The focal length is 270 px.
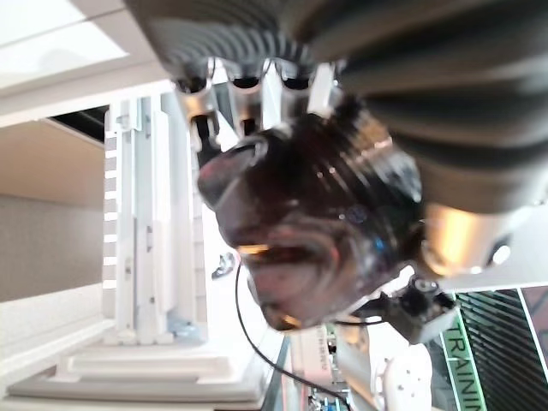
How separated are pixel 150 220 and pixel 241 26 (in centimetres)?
30.8

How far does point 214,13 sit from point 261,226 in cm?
5.6

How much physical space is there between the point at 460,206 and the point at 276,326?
70mm

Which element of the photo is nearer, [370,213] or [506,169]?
[506,169]

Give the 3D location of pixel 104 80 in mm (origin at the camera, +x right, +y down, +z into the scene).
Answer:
(-149, -119, 228)

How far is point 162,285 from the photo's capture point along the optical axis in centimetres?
29.9

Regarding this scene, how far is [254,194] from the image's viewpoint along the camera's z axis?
0.085 m

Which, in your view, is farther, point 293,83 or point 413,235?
point 293,83

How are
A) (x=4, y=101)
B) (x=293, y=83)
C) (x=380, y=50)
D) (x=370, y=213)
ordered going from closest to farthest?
(x=380, y=50), (x=370, y=213), (x=293, y=83), (x=4, y=101)

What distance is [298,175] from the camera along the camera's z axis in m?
0.086

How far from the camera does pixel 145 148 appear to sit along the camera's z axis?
0.358m

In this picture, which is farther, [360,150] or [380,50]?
[360,150]

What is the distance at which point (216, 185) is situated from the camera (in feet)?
0.309

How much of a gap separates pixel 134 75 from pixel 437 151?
252mm

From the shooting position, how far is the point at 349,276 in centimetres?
8.5

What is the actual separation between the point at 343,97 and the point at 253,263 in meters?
0.063

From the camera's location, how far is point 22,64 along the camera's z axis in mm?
213

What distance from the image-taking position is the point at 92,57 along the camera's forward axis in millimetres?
215

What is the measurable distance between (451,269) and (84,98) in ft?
0.956

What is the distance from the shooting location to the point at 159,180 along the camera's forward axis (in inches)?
13.31

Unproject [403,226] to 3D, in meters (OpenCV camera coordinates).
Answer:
(0.040, 0.002, 0.085)

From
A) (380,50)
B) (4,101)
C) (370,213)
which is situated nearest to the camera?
(380,50)

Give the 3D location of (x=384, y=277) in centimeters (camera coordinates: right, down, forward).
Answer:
(3.5, 1.9, 8.8)
